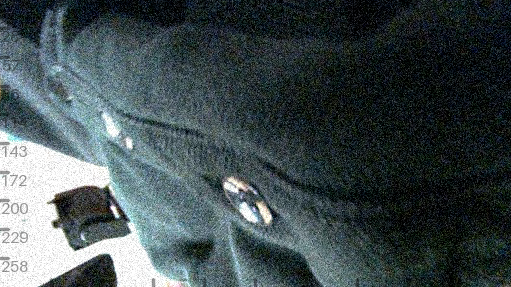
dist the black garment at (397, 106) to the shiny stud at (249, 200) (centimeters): 4
